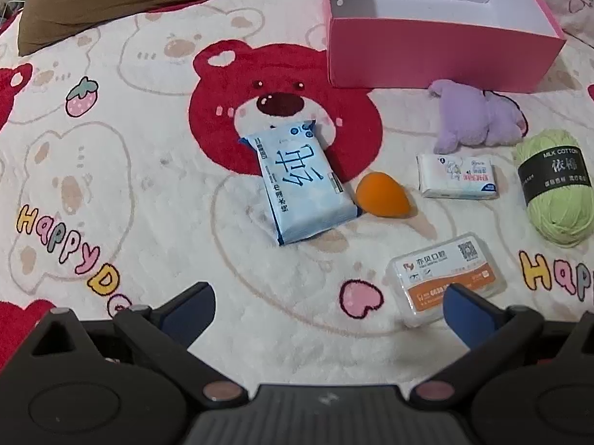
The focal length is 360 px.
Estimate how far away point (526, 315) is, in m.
0.087
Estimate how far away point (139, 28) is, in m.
0.481
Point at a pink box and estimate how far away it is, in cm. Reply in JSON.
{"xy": [488, 33], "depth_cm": 33.1}
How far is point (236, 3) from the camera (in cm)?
49.0
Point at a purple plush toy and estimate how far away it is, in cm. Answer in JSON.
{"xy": [474, 116], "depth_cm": 36.6}
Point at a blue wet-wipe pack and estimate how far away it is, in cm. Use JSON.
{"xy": [308, 197], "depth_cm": 33.6}
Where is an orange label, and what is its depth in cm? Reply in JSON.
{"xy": [426, 295], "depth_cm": 27.7}
